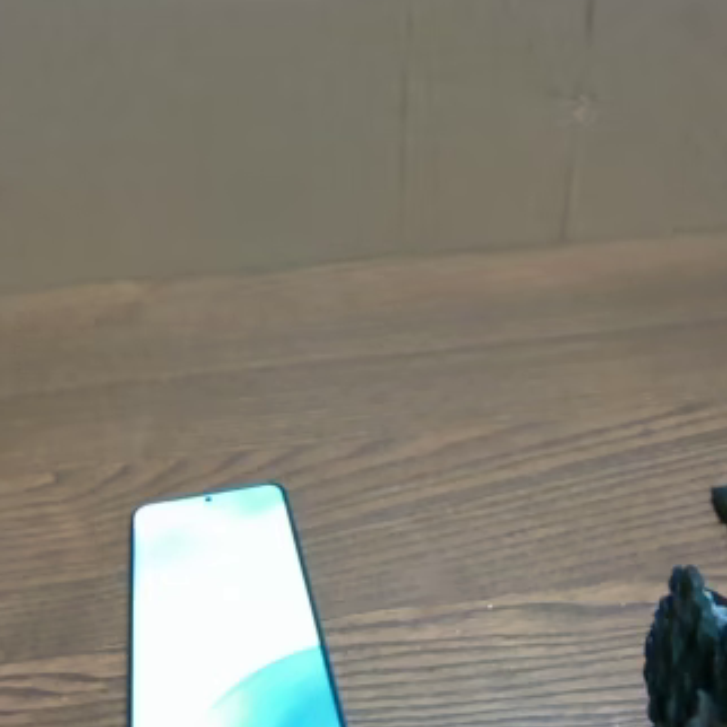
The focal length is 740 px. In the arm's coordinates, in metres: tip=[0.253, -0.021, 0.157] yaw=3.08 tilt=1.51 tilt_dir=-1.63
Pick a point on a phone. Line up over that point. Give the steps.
Phone: pixel (233, 687)
Spot straight below the gripper: below the image
Gap right in the image ≈ -0.032 m
Gap up in the image ≈ 0.105 m
Image right, in the arm's axes = (cos(yaw), sin(yaw)) = (cos(3.08), sin(3.08)) = (-0.998, 0.062)
Image up, in the arm's axes = (-sin(yaw), cos(yaw)) = (-0.062, -0.998)
Move = gap right × image right + gap up × image up = -0.032 × (-0.998, 0.062) + 0.105 × (-0.062, -0.998) = (0.025, -0.107) m
Target = tip + move = (0.253, -0.021) + (0.025, -0.107) = (0.278, -0.128) m
Distance to move = √(0.025² + (-0.107)²) = 0.110 m
Already lined up (within 0.02 m)? 0.110 ≥ 0.02, so no
